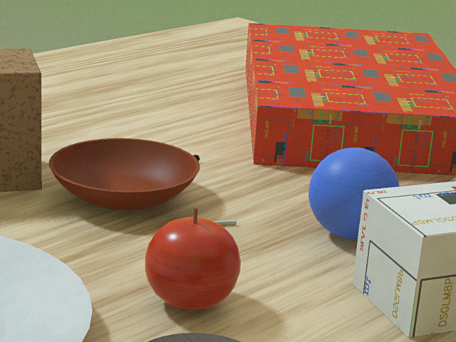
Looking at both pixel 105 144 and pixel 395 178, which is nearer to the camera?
pixel 395 178

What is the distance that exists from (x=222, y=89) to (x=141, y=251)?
40.6 cm

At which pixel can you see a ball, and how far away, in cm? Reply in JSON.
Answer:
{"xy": [347, 188], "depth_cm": 73.7}

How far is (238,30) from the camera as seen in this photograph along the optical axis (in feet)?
4.465

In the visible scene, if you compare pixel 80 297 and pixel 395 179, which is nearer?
pixel 80 297

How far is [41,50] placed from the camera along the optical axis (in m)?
3.855

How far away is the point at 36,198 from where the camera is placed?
0.808 m

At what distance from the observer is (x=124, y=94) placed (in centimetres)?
107.2

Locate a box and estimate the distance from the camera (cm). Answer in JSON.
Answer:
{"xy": [350, 97], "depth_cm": 92.6}

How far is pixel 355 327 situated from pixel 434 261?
6.7cm

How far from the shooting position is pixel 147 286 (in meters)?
0.684

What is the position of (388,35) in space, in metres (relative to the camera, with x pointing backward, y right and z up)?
(-1.156, 0.177, 0.150)

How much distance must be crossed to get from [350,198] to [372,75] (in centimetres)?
29.0

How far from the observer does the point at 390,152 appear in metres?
0.902

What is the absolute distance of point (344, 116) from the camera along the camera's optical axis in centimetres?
89.0

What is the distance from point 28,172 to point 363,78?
13.45 inches

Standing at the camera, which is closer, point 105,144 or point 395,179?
point 395,179

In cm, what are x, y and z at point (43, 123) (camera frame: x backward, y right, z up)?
(-97.2, -17.1, 4.4)

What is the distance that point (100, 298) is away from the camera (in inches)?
26.18
